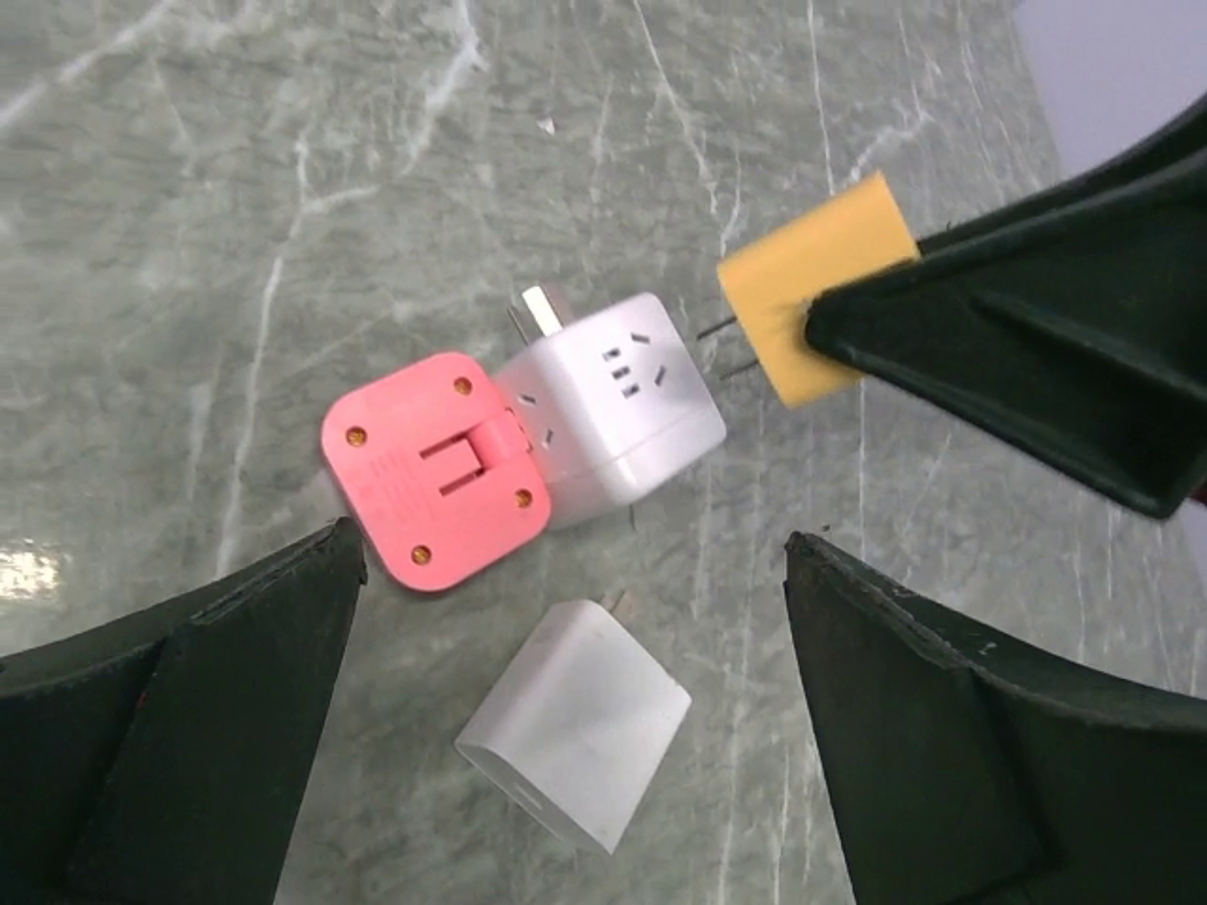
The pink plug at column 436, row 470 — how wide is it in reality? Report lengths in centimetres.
5.7 centimetres.

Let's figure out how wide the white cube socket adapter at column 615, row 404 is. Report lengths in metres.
0.061 metres.

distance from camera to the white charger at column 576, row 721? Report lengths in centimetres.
21.9 centimetres.

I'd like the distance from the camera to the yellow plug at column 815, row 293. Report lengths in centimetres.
16.5 centimetres.

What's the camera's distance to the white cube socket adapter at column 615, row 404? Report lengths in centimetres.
22.5 centimetres.

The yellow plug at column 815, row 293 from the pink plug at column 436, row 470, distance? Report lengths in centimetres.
12.1 centimetres.

